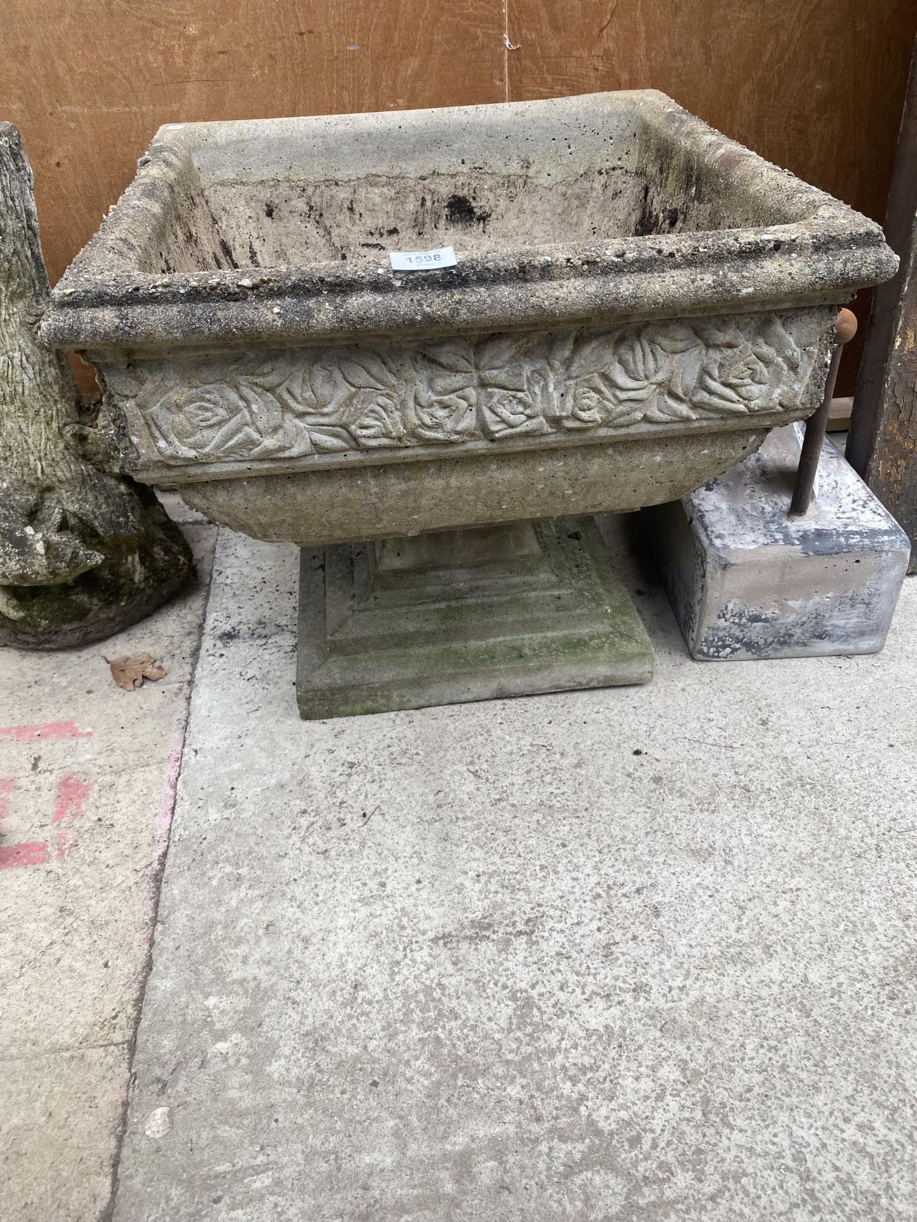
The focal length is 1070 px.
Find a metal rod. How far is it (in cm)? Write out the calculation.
Location: (819, 422)
Endpoints: (795, 515), (846, 309)
Size in the image = sqrt((846 - 795)**2 + (515 - 309)**2) = 212 px
Actual size ~ 14.0 cm
Depth = focal length * actual size / size in the image = 1070 * 14.0 / 212 = 70.7 cm
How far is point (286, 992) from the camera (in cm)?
57.5
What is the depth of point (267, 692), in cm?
75.0
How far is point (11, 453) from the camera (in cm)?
72.7
